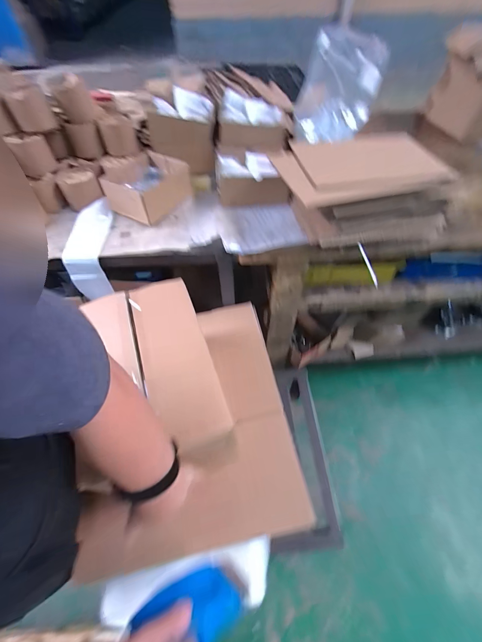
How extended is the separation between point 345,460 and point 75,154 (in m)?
1.390

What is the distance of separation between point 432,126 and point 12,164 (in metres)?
1.493

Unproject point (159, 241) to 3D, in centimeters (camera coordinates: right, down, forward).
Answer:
(-20.6, -20.2, 70.9)

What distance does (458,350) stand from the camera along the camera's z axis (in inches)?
46.84

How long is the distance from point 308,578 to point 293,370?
0.663 metres

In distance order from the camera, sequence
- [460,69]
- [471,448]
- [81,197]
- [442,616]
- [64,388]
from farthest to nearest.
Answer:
1. [471,448]
2. [460,69]
3. [442,616]
4. [81,197]
5. [64,388]

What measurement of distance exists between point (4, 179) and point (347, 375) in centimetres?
133.7

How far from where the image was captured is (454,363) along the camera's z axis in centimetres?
124.9

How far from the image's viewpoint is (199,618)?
336 millimetres

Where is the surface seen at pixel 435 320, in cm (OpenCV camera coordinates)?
(83.4, -0.1, 119.7)

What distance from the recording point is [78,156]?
82.5cm

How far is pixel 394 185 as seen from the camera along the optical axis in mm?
599

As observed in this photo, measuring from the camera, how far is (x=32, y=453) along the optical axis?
0.333 meters

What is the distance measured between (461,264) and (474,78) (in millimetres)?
675

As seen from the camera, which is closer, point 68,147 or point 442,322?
point 68,147

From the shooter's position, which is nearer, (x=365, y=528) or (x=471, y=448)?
(x=365, y=528)

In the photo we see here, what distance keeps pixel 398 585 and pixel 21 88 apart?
174.7cm

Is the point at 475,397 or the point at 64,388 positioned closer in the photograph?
the point at 64,388

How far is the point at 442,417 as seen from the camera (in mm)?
1158

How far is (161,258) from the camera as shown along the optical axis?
68.0 cm

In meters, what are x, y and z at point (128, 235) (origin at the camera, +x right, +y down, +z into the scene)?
(-0.291, -0.221, 0.721)

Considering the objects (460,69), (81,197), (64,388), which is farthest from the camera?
(460,69)

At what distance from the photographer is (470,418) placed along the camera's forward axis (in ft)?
3.805
